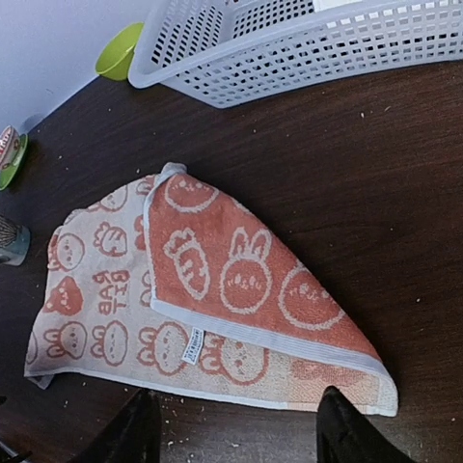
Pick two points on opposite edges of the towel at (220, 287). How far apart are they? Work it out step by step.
Actual size: about 17.2 cm
Endpoints: (209, 399), (229, 197)
Size in pixels = sqrt((229 - 209)^2 + (399 - 197)^2) = 203 px
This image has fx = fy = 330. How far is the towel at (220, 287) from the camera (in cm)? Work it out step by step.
Depth = focal length * actual size / size in pixels = 330 * 17.2 / 203 = 28.0 cm
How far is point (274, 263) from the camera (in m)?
0.243
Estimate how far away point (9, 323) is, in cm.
47.1
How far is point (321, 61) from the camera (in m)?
0.245
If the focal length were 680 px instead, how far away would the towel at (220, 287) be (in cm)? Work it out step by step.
Depth = focal length * actual size / size in pixels = 680 * 17.2 / 203 = 57.6 cm
